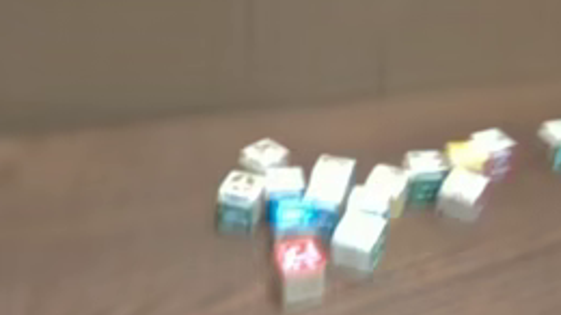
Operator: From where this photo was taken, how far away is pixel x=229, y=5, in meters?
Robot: It's 0.661 meters away.
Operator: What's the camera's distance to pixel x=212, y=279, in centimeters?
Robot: Roughly 50.9 centimeters.
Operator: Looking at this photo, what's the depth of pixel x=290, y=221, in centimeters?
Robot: I'd say 51.7 centimeters.
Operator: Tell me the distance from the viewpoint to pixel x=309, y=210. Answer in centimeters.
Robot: It's 52.5 centimeters away.
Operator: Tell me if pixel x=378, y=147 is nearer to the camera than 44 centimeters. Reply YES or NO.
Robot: NO
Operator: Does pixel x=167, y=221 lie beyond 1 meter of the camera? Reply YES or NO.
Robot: NO
